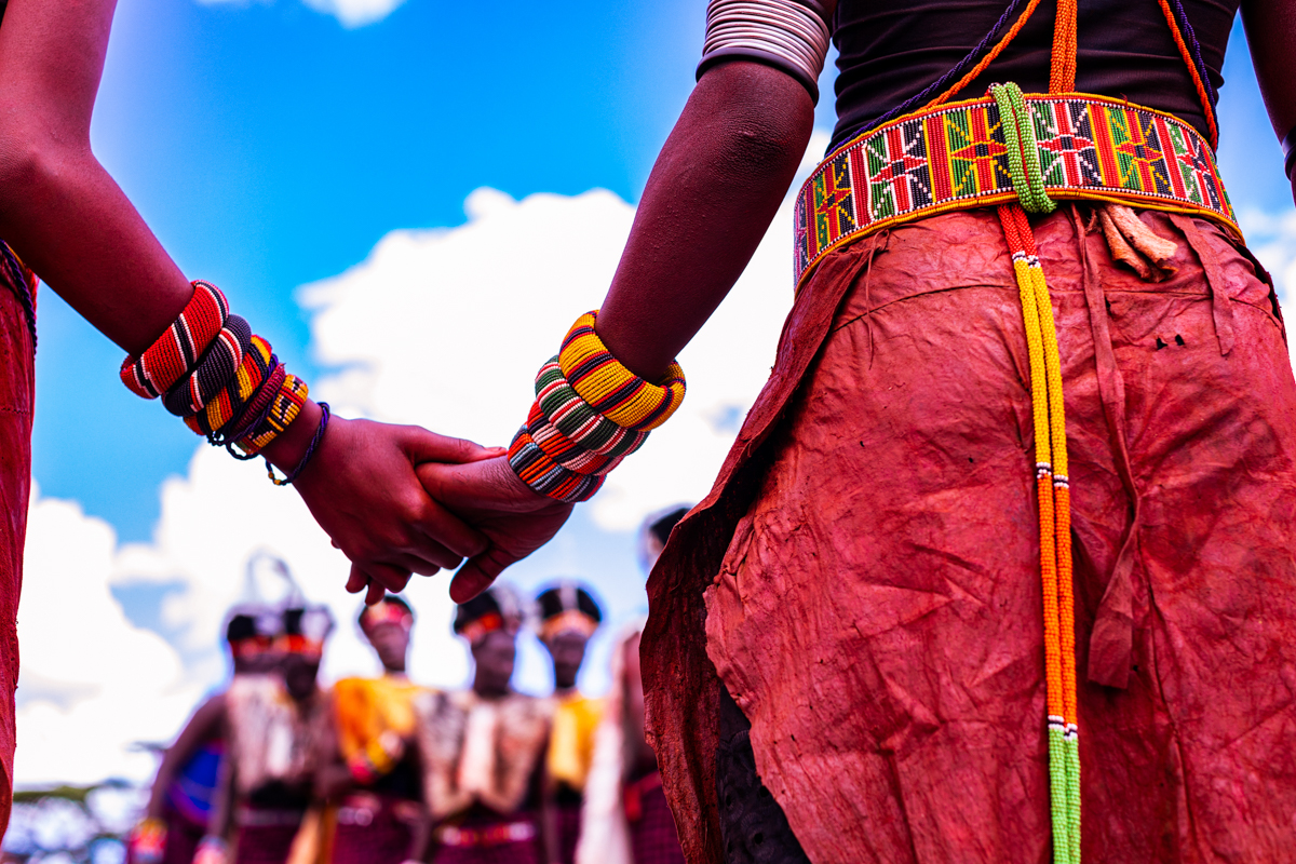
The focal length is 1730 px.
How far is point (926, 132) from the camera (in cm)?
116.8
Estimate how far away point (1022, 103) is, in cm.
114.7
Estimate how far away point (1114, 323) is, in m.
1.091
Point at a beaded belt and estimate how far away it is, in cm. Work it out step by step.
Location: (985, 179)
Opposite edges: (798, 194), (1206, 148)
Apparent span = √((1206 − 798)² + (194 − 148)²) = 411 px
Real span ≈ 27.5 cm
Depth = focal length × real span ÷ apparent span = 1730 × 27.5 ÷ 411 = 115.8 cm
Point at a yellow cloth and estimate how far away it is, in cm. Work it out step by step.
Location: (374, 721)
Opposite edges: (364, 781), (380, 677)
Apparent span = √((380 − 364)² + (781 − 677)²) = 105 px
Real span ≈ 25.9 cm
Depth = focal length × real span ÷ apparent span = 1730 × 25.9 ÷ 105 = 426.7 cm
